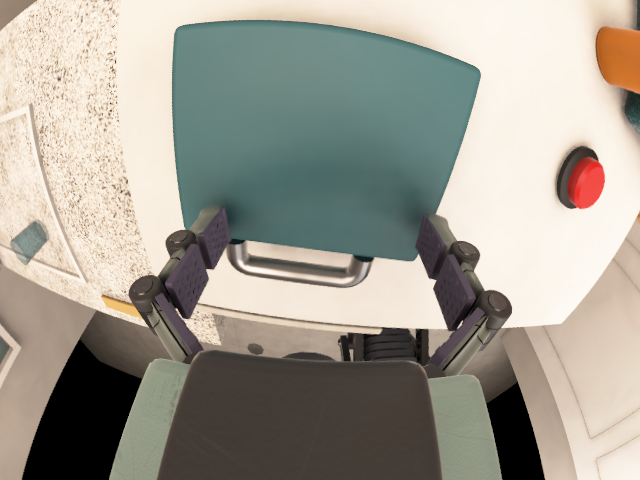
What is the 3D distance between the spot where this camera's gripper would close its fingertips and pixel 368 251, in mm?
40

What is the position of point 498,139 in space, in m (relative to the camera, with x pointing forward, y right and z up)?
(0.162, 0.141, 0.079)

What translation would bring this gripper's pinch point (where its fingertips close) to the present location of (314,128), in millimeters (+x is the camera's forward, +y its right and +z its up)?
(-20, -5, 47)

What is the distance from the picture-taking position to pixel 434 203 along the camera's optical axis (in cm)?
14.1

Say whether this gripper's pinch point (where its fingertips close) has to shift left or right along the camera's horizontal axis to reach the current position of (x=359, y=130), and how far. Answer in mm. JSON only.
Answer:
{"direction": "right", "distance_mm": 17}

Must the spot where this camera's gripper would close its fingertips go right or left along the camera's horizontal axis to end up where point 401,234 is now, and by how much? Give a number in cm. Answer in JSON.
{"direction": "right", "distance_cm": 4.8}

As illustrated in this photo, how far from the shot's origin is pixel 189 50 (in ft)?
0.31

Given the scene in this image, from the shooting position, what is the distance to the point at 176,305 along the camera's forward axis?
0.306 ft

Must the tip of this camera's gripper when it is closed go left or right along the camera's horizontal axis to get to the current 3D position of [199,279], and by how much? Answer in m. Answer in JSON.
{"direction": "left", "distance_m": 0.056}

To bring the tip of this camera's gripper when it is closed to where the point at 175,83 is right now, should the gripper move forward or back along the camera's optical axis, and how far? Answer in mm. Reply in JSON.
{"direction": "back", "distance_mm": 36}

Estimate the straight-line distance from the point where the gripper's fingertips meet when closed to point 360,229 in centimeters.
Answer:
2.6

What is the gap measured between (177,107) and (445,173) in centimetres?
14.9

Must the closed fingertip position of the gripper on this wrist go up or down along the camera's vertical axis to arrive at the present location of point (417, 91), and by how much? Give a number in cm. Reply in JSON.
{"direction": "up", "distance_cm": 6.3}

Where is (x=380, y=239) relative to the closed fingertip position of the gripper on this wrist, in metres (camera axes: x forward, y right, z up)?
(0.018, 0.035, -0.008)

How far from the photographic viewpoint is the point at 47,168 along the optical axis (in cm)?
26.3

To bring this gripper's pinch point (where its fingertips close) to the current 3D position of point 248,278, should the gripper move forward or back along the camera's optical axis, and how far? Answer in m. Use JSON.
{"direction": "forward", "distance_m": 0.116}

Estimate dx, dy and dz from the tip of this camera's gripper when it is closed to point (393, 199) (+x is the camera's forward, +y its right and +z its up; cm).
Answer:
(0.1, 3.9, 1.5)

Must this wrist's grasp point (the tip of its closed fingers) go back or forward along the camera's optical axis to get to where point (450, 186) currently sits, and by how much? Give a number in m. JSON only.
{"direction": "forward", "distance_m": 0.050}

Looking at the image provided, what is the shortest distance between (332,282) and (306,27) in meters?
0.16

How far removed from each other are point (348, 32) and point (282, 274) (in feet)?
0.51
